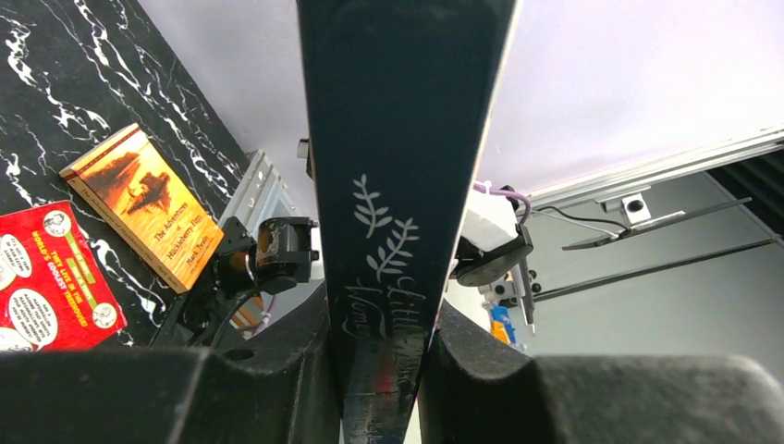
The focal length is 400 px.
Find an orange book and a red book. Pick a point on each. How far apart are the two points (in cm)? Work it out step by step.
Orange book: pixel (121, 176), depth ≈ 42.3 cm
Red book: pixel (61, 314), depth ≈ 33.1 cm
Gap in the image plane ≈ 12.7 cm
Depth gap = 42.3 − 33.1 = 9.2 cm
Total distance = √(gap in the image plane² + depth gap²) = √(12.7² + 9.2²) = 15.7 cm
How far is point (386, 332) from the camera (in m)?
0.086
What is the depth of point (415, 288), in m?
0.076
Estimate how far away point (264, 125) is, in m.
0.711
